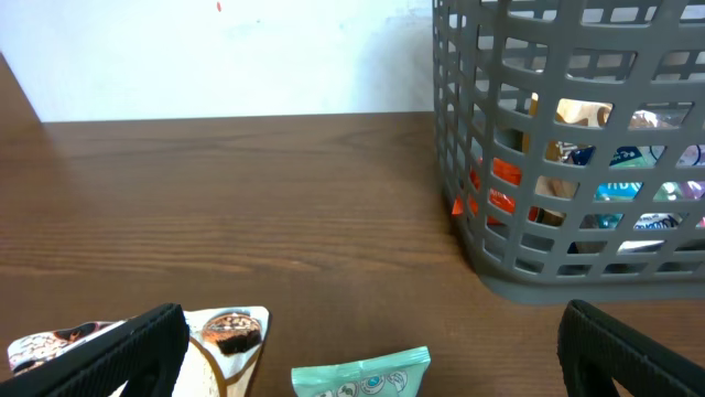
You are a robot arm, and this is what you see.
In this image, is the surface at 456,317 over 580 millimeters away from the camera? no
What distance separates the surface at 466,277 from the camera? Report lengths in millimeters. 306
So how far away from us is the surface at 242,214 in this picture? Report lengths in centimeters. 39
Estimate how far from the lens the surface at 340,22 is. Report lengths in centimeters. 52
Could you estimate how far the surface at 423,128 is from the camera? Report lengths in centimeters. 55
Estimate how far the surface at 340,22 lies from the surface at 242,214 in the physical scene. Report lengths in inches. 13
